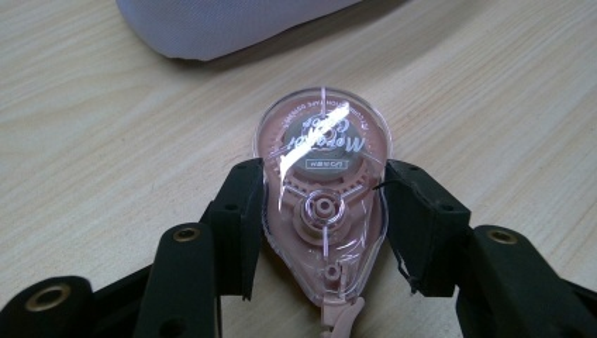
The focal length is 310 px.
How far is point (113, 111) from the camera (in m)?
0.137
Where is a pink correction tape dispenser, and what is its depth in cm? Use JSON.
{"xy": [321, 137], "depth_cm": 10.4}
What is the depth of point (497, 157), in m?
0.126
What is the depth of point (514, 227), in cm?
11.1
